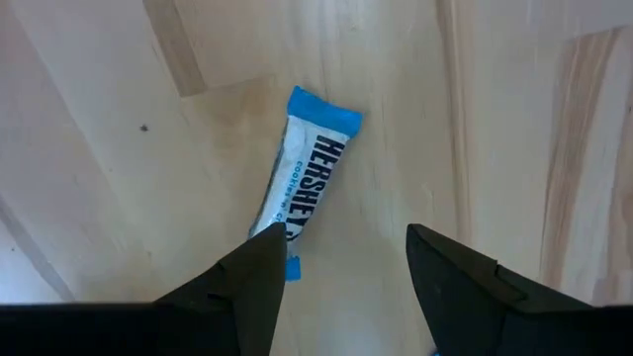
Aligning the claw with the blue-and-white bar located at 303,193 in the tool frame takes 0.017 m to the left and 0.002 m up.
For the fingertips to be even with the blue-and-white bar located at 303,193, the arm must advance 0.035 m.
